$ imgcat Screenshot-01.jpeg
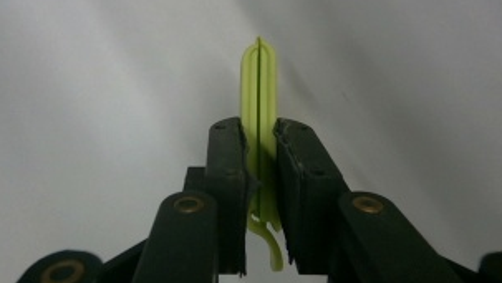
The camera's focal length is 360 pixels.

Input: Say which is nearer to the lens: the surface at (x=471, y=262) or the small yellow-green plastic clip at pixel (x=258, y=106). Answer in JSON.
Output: {"value": "small yellow-green plastic clip at pixel (x=258, y=106)"}
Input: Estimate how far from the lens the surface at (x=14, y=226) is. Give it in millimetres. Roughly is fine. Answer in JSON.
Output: {"value_mm": 130}
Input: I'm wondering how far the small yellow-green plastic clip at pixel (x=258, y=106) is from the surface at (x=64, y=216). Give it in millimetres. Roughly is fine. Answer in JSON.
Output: {"value_mm": 90}
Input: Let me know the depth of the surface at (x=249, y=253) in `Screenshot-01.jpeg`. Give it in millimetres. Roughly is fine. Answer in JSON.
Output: {"value_mm": 129}
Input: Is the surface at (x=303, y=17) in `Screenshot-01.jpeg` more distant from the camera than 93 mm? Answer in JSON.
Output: {"value": true}
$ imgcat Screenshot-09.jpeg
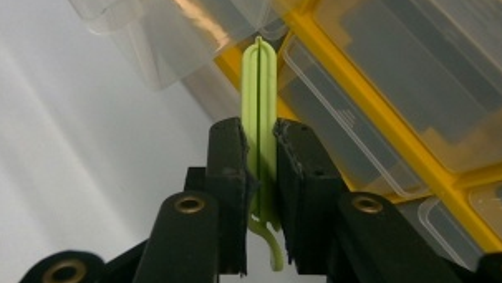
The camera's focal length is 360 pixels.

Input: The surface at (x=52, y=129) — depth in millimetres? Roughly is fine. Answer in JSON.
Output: {"value_mm": 274}
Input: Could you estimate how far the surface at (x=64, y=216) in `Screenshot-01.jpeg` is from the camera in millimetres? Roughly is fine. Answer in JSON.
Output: {"value_mm": 130}
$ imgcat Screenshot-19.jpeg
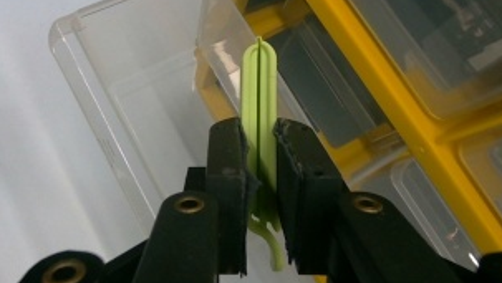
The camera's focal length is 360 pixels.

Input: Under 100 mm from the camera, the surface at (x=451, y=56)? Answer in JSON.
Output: {"value": false}
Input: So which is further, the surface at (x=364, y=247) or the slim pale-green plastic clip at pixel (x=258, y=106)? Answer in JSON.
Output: {"value": "slim pale-green plastic clip at pixel (x=258, y=106)"}
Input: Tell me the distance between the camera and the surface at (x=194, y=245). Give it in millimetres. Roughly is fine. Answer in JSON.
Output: {"value_mm": 61}
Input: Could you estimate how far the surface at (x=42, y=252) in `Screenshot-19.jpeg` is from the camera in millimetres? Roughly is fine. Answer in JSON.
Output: {"value_mm": 285}
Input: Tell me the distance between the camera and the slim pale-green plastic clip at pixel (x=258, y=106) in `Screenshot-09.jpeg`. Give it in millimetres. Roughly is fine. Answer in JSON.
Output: {"value_mm": 90}
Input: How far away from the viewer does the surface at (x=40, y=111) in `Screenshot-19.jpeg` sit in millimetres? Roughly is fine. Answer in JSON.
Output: {"value_mm": 312}
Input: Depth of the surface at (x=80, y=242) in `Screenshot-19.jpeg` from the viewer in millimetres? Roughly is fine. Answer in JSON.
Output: {"value_mm": 294}
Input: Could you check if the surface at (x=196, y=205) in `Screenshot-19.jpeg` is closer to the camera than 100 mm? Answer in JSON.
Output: {"value": true}
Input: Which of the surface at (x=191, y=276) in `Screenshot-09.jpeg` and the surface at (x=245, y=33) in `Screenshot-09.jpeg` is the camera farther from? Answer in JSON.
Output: {"value": "surface at (x=245, y=33) in `Screenshot-09.jpeg`"}
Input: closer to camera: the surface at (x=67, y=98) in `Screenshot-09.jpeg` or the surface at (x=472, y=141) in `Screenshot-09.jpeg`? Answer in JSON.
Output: {"value": "surface at (x=472, y=141) in `Screenshot-09.jpeg`"}
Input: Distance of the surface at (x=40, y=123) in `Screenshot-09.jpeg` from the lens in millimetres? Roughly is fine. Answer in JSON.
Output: {"value_mm": 273}
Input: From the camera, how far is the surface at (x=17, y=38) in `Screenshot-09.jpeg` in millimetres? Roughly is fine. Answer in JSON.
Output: {"value_mm": 289}
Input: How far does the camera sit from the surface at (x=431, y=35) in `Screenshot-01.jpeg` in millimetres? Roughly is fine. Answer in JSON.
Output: {"value_mm": 139}
